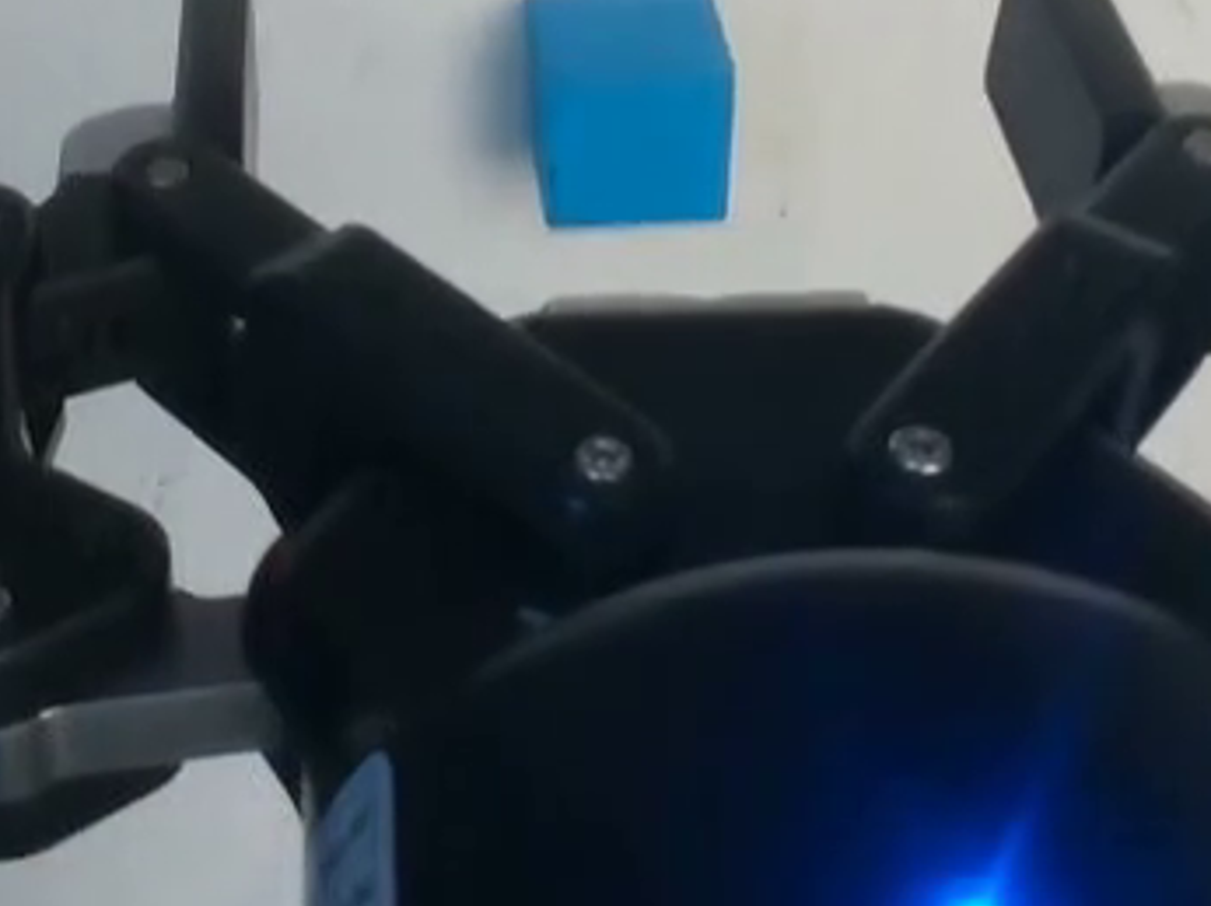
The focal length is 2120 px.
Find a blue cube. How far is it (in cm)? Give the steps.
Position in the image: (631, 106)
Edges: (530, 108), (732, 99)
Size in the image = sqrt((732 - 530)^2 + (108 - 99)^2) = 202 px
Real size: about 5.3 cm
Distance from the camera = focal length * real size / size in the image = 2120 * 5.3 / 202 = 55.6 cm
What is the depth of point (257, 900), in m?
0.83
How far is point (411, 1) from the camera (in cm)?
58.8
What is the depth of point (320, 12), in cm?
59.0
